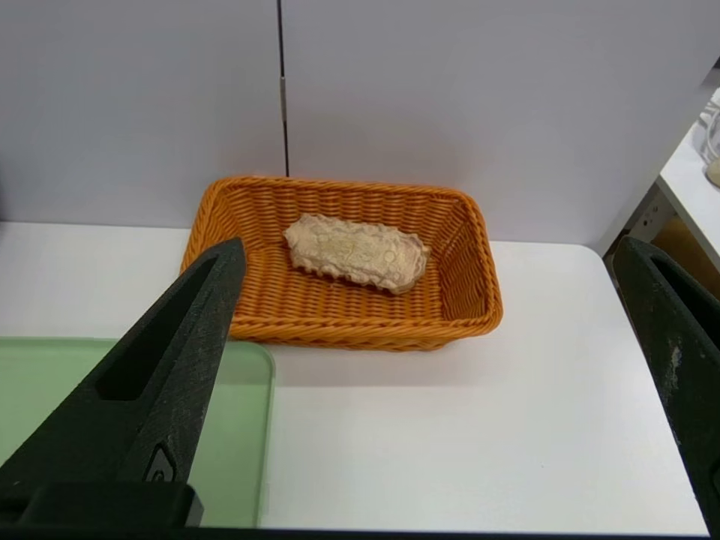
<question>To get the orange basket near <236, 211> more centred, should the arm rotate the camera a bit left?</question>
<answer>Yes.</answer>
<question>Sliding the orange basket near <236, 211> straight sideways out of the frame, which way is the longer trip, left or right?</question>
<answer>Right.</answer>
